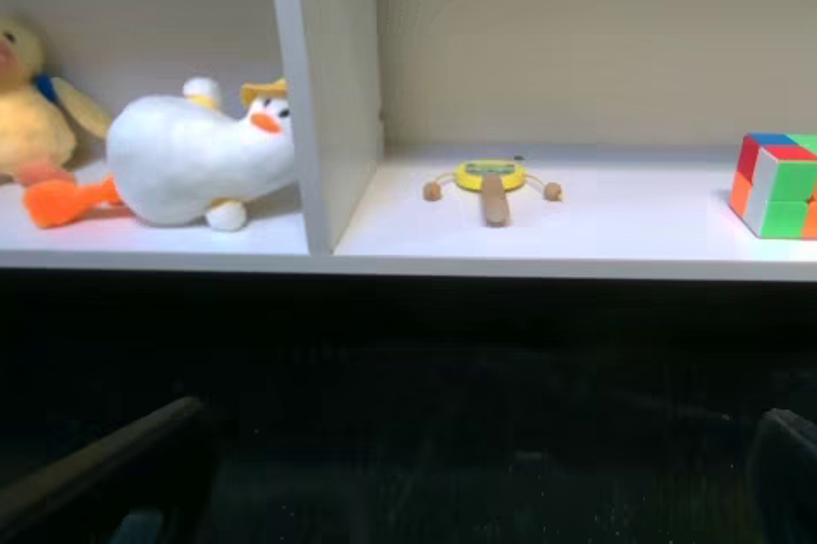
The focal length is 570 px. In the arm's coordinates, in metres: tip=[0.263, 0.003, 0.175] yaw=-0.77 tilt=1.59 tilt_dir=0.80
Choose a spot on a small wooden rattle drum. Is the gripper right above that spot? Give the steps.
Small wooden rattle drum: at (492, 185)
Spot straight below the gripper: below the picture
Gap right in the picture ≈ 0.000 m
Gap up in the picture ≈ 0.281 m
Picture right, in the arm's axes = (cos(yaw), sin(yaw)) = (cos(-0.77), sin(-0.77)) = (0.718, -0.696)
Picture up, in the arm's axes = (-sin(yaw), cos(yaw)) = (0.696, 0.718)
Move = gap right * picture right + gap up * picture up = 0.000 * (0.718, -0.696) + 0.281 * (0.696, 0.718) = (0.196, 0.202) m
Goal = tip + move = (0.263, 0.003) + (0.196, 0.202) = (0.459, 0.205) m
Distance to move = sqrt(0.196^2 + 0.202^2) = 0.281 m
Lined up (within 0.02 m)? 0.281 >= 0.02, so no
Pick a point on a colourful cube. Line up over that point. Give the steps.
Colourful cube: at (795, 185)
Spot straight below the gripper: below the picture
Gap right in the picture ≈ 0.170 m
Gap up in the picture ≈ 0.222 m
Picture right, in the arm's axes = (cos(yaw), sin(yaw)) = (cos(-0.77), sin(-0.77)) = (0.718, -0.696)
Picture up, in the arm's axes = (-sin(yaw), cos(yaw)) = (0.696, 0.718)
Move = gap right * picture right + gap up * picture up = 0.170 * (0.718, -0.696) + 0.222 * (0.696, 0.718) = (0.277, 0.041) m
Goal = tip + move = (0.263, 0.003) + (0.277, 0.041) = (0.540, 0.044) m
Distance to move = sqrt(0.277^2 + 0.041^2) = 0.280 m
Lined up before the move (within 0.02 m)? 0.280 >= 0.02, so no
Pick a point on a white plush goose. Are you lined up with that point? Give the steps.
White plush goose: at (196, 157)
Spot straight below the gripper: below the picture
Gap right in the picture ≈ -0.163 m
Gap up in the picture ≈ 0.220 m
Picture right, in the arm's axes = (cos(yaw), sin(yaw)) = (cos(-0.77), sin(-0.77)) = (0.718, -0.696)
Picture up, in the arm's axes = (-sin(yaw), cos(yaw)) = (0.696, 0.718)
Move = gap right * picture right + gap up * picture up = -0.163 * (0.718, -0.696) + 0.220 * (0.696, 0.718) = (0.036, 0.271) m
Goal = tip + move = (0.263, 0.003) + (0.036, 0.271) = (0.299, 0.274) m
Distance to move = sqrt(0.036^2 + 0.271^2) = 0.273 m
Lined up (within 0.02 m)? 0.273 >= 0.02, so no
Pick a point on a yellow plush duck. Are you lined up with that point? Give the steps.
Yellow plush duck: at (2, 105)
Spot straight below the gripper: below the picture
Gap right in the picture ≈ -0.331 m
Gap up in the picture ≈ 0.298 m
Picture right, in the arm's axes = (cos(yaw), sin(yaw)) = (cos(-0.77), sin(-0.77)) = (0.718, -0.696)
Picture up, in the arm's axes = (-sin(yaw), cos(yaw)) = (0.696, 0.718)
Move = gap right * picture right + gap up * picture up = -0.331 * (0.718, -0.696) + 0.298 * (0.696, 0.718) = (-0.030, 0.444) m
Goal = tip + move = (0.263, 0.003) + (-0.030, 0.444) = (0.233, 0.447) m
Distance to move = sqrt((-0.030)^2 + 0.444^2) = 0.445 m
Lined up (within 0.02 m)? 0.445 >= 0.02, so no
